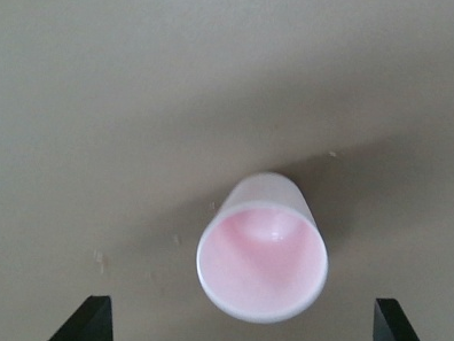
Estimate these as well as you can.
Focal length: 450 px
Left/right offset of the pink cup at (263, 256) with respect to the end effector (cm)? 0.3 to the right
how far forward along the approach axis is the pink cup at (263, 256) relative to the finger tips
Answer in cm. Just the number. 16.6
